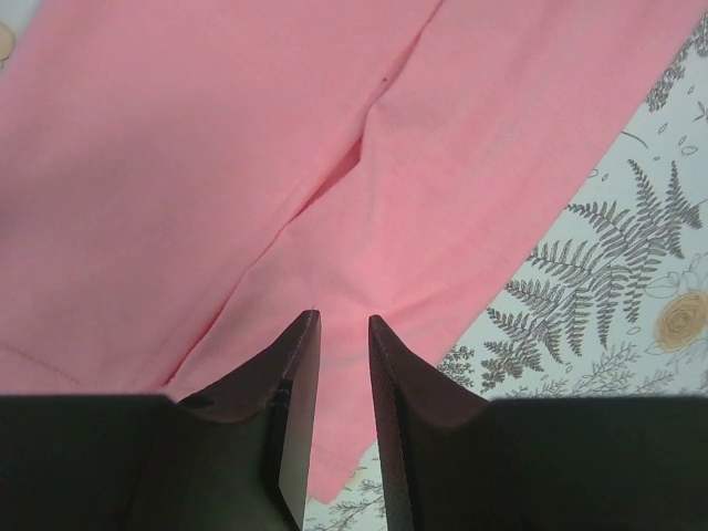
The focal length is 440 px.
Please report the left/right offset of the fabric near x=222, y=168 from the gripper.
left: 4.8 centimeters
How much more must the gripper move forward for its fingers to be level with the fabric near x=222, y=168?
6.0 centimeters
